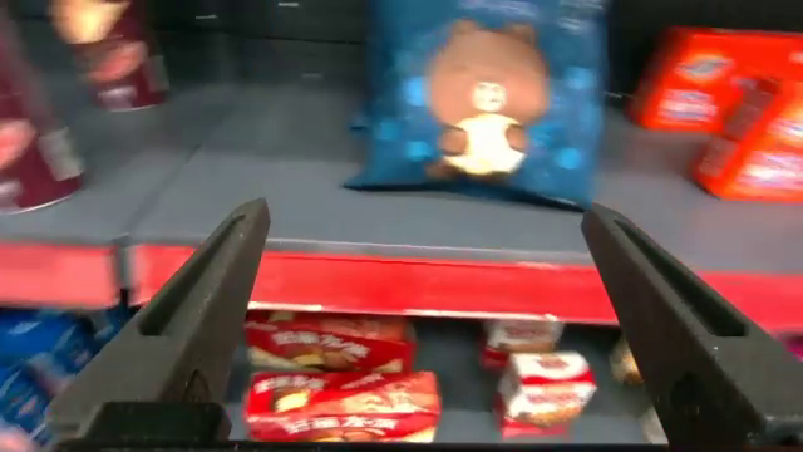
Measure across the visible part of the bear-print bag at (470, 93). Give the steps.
Real size ≈ 17.2 cm
Edges: (371, 85), (601, 104)
Size in the image = √((601 - 371)² + (104 - 85)²) = 231 px
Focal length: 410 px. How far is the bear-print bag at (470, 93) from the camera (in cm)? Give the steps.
Depth = focal length × real size / size in the image = 410 × 17.2 / 231 = 30.5 cm
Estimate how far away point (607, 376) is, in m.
0.69
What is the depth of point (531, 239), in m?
0.30
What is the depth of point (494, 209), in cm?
32.4
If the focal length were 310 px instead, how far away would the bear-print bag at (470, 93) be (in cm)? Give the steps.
Depth = focal length × real size / size in the image = 310 × 17.2 / 231 = 23.1 cm
